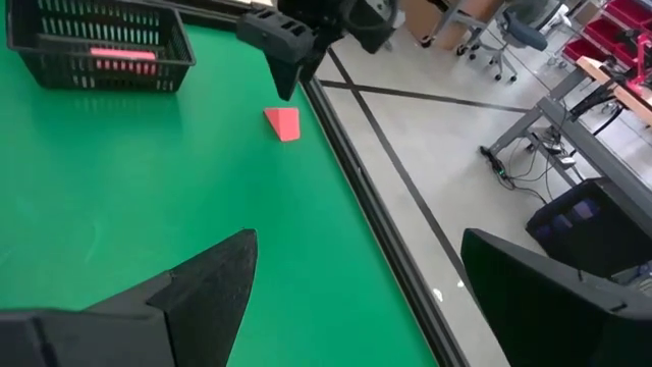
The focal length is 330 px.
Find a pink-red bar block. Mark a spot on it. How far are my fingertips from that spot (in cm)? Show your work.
Where the fingertips would meet: pixel (361, 242), depth ≈ 10.9 cm
Pink-red bar block: pixel (281, 116), depth ≈ 41.7 cm
Forward = object depth − fingertip depth = 41.7 − 10.9 = 30.8 cm
Right of the fingertips ≈ -7.0 cm
Down from the fingertips ≈ -10.6 cm
Straight-line distance = √(forward² + right² + down²) = √(30.8² + (-7.0)² + (-10.6)²) = 33.3 cm
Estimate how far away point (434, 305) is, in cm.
34.1
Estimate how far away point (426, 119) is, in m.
2.473
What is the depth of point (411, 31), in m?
3.530
